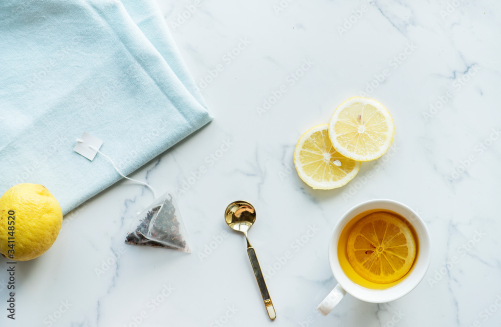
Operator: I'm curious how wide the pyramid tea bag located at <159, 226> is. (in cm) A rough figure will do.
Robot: Roughly 5 cm.
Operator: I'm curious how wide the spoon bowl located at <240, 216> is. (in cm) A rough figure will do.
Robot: Roughly 3 cm.
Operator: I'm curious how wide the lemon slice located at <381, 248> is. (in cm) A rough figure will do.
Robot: Roughly 6 cm.
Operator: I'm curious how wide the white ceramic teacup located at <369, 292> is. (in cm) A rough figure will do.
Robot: Roughly 8 cm.
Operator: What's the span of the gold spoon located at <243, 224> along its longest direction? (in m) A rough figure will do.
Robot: Looks like 0.11 m.
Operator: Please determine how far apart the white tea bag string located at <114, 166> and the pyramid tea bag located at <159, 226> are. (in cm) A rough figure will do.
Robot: Straight line: 7 cm.
